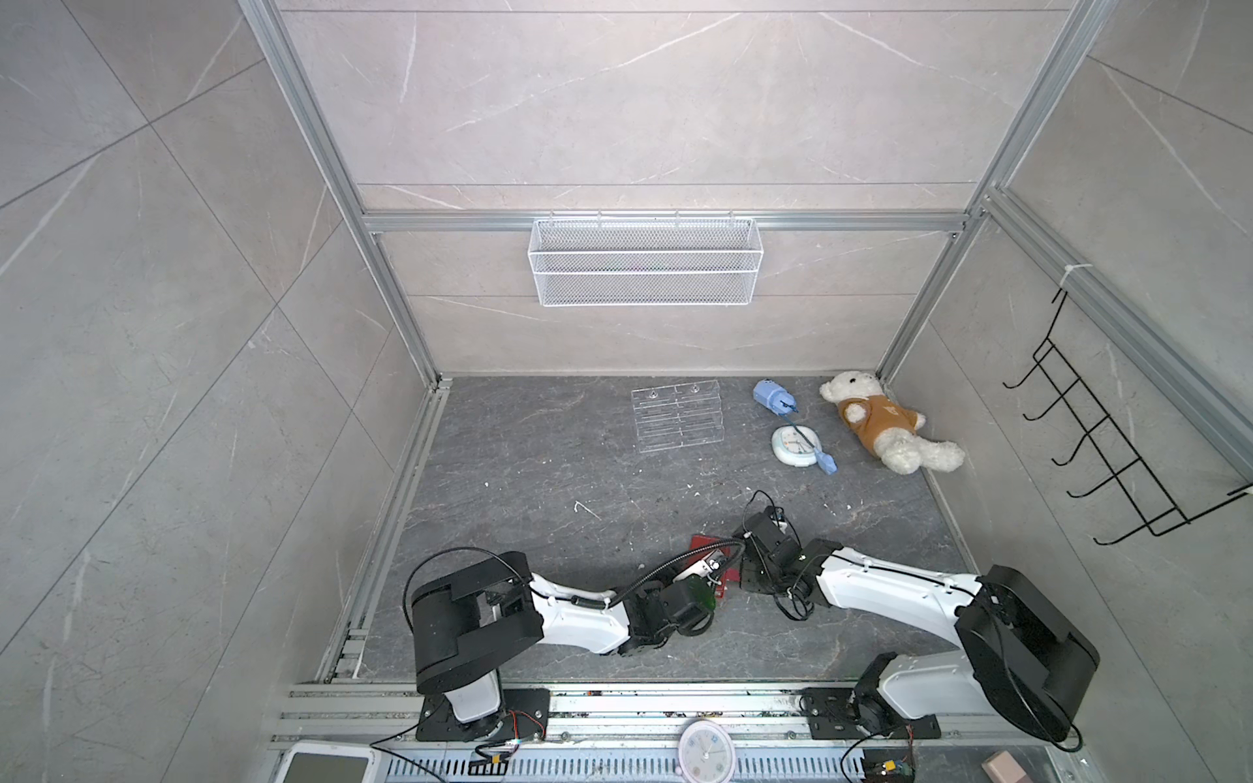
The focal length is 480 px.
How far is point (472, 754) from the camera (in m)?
0.720
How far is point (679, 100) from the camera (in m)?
0.786
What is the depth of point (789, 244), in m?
0.992
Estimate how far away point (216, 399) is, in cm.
63.3
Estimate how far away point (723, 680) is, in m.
0.787
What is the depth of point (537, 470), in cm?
105.1
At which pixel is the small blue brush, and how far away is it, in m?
(825, 460), 1.008 m
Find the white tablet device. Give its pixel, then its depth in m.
(314, 761), 0.674 m
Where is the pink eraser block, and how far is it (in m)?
(1000, 767), 0.689 m
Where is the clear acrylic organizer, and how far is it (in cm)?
(684, 414), 110.1 cm
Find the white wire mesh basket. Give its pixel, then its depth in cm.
(572, 270), 95.6 cm
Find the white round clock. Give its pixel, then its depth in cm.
(707, 750), 70.2 cm
